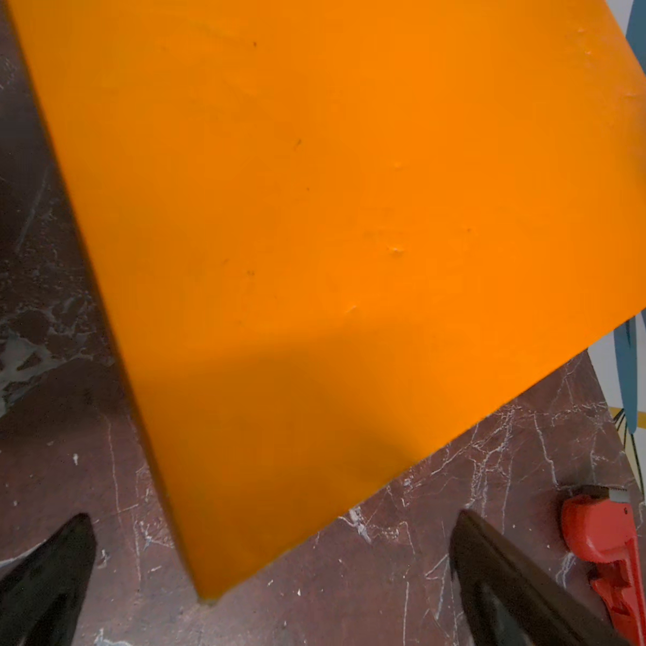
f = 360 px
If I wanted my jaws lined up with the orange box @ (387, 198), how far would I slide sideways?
Right 3.9 cm
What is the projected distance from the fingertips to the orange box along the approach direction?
6.6 cm
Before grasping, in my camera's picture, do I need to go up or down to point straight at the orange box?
Up
